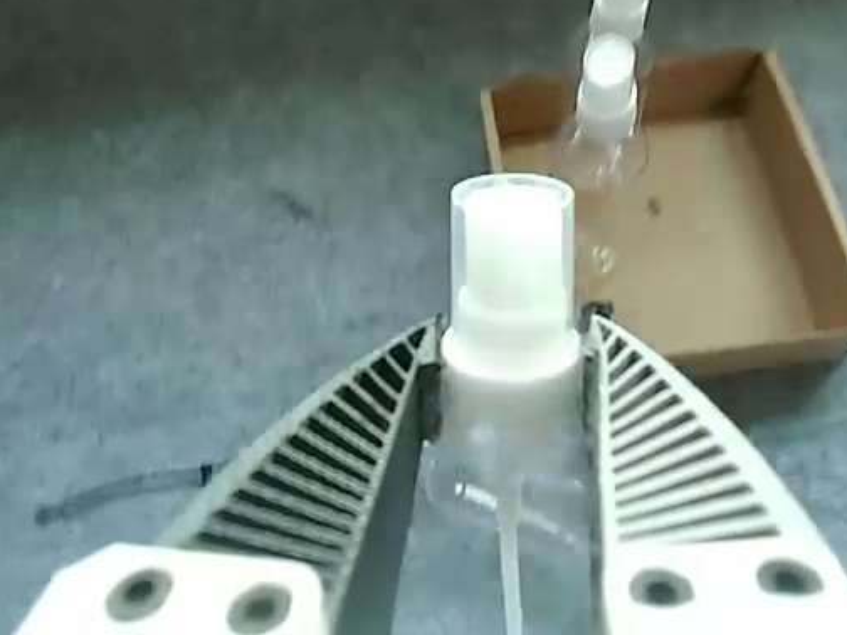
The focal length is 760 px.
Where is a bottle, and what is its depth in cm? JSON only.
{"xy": [590, 160], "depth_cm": 31.0}
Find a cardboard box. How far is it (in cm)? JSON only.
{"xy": [740, 272], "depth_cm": 37.8}
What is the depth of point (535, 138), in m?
0.423
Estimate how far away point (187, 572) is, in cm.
7.6
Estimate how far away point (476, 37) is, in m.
0.463
